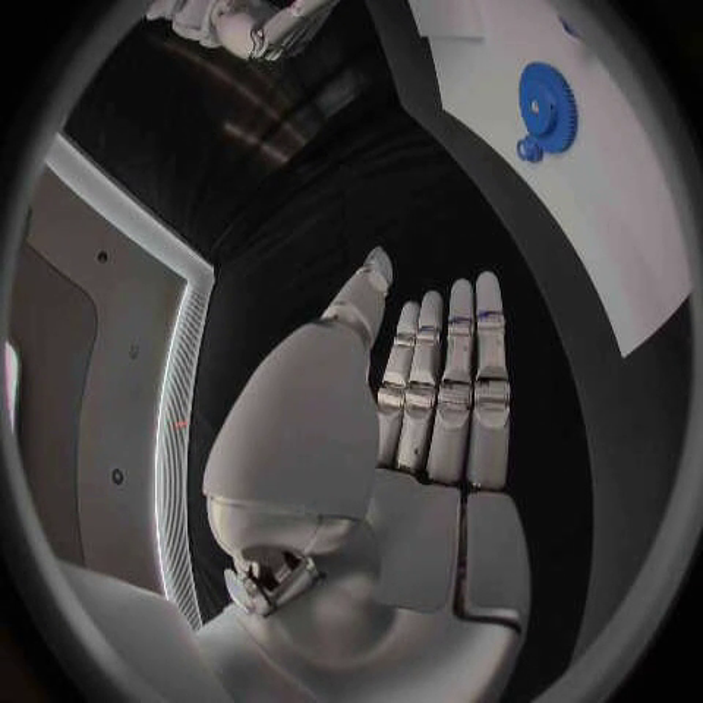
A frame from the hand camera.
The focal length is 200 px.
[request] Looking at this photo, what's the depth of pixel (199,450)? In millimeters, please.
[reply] 1024 mm
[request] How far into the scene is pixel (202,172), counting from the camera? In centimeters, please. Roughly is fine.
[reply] 84 cm
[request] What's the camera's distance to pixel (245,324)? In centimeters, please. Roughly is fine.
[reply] 104 cm
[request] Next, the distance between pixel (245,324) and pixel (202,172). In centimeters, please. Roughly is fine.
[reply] 87 cm
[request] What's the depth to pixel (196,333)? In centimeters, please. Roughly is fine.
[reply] 127 cm
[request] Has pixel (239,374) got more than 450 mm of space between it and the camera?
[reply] yes
